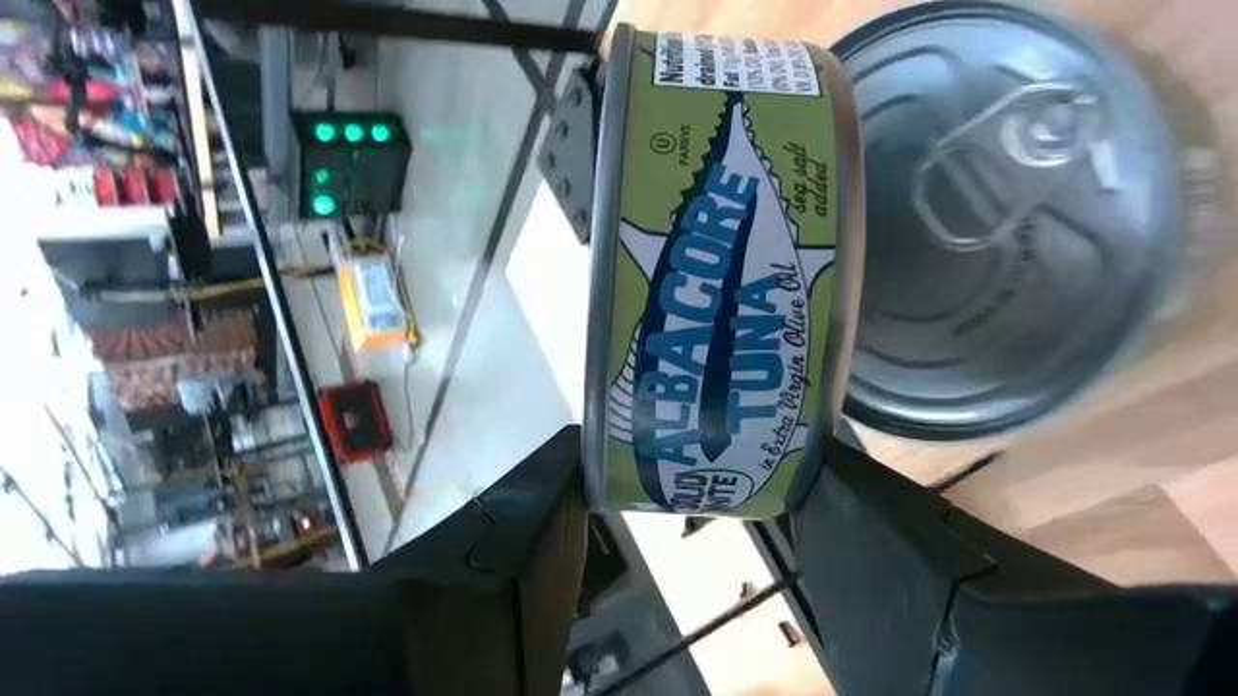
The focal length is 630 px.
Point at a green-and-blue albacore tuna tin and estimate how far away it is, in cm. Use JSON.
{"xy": [720, 271], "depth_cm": 7.6}
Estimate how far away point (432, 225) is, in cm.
294.3
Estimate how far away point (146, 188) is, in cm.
327.5
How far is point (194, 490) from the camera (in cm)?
426.6
